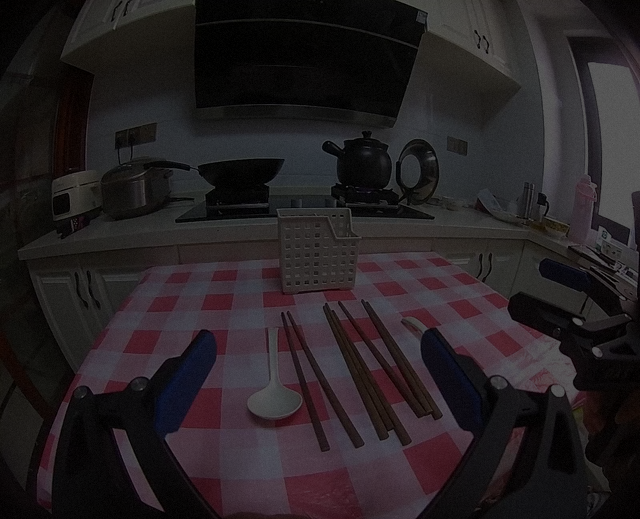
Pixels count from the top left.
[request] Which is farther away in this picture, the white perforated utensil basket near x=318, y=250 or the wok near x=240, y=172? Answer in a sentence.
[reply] The wok is further.
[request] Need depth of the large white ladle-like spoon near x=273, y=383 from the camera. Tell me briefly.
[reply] Somewhere near 252 mm.
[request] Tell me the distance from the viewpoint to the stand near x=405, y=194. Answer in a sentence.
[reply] The depth is 1057 mm.
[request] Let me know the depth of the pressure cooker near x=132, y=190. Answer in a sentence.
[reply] I'd say 646 mm.
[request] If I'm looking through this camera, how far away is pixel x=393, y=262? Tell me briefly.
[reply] 629 mm, roughly.
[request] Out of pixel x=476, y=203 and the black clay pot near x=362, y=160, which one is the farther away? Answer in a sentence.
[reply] Pixel x=476, y=203 is farther.
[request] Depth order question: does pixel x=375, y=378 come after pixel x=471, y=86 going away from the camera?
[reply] no
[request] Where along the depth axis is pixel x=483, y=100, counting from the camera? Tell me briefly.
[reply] Around 1091 mm.
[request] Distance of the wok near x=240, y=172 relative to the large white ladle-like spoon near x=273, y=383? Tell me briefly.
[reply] roughly 641 mm
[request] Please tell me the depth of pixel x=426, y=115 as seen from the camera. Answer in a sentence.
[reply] The depth is 1109 mm.
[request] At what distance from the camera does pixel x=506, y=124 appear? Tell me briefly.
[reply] Looks like 987 mm.
